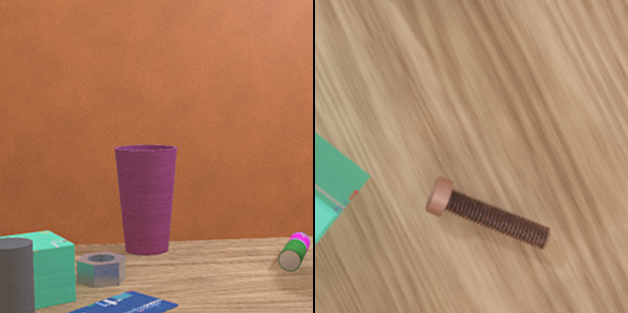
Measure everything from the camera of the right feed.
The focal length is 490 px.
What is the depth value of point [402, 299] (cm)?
17.7

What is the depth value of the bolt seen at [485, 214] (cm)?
16.3

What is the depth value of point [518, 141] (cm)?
16.8

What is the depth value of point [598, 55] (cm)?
16.4

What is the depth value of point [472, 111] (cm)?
16.6

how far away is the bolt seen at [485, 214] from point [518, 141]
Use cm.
2.7

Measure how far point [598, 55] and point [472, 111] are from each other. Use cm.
4.7

